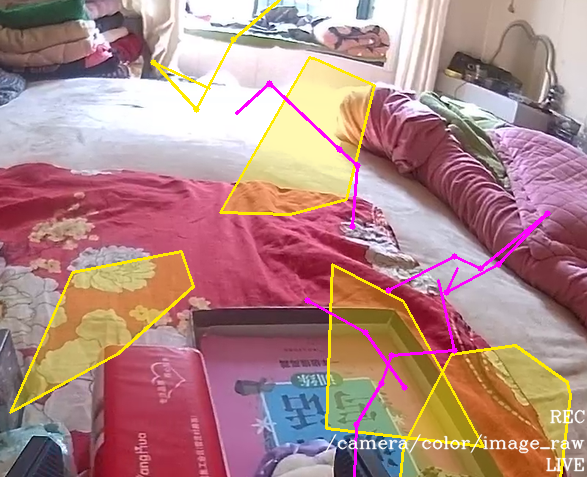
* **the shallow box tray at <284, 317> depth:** 18 inches
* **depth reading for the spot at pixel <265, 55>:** 113 inches
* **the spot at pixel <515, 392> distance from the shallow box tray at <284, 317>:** 11 inches
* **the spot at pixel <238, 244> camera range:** 24 inches
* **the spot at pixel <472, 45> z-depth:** 124 inches
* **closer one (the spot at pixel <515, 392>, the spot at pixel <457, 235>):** the spot at pixel <515, 392>
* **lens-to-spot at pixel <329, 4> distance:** 138 inches
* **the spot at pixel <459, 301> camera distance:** 24 inches
